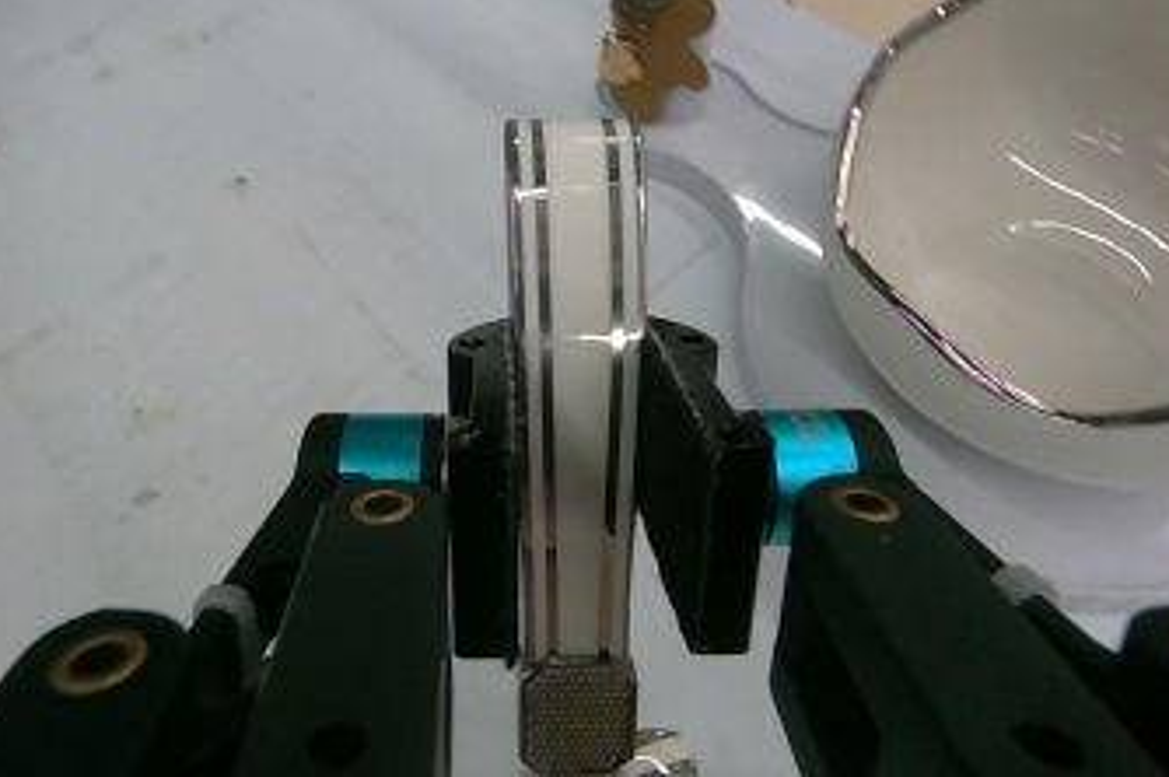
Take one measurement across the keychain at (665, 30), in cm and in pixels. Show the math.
Real size ≈ 3.0 cm
Edge pixels: (612, 27), (700, 32)
Size in pixels = sqrt((700 - 612)^2 + (32 - 27)^2) = 88 px
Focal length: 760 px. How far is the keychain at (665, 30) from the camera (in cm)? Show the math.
Distance = focal length * real size / size in pixels = 760 * 3.0 / 88 = 25.9 cm
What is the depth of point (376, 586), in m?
0.06
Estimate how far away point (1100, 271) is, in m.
0.23
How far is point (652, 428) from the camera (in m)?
0.09
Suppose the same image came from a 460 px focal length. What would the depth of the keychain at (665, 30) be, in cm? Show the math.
Distance = focal length * real size / size in pixels = 460 * 3.0 / 88 = 15.7 cm
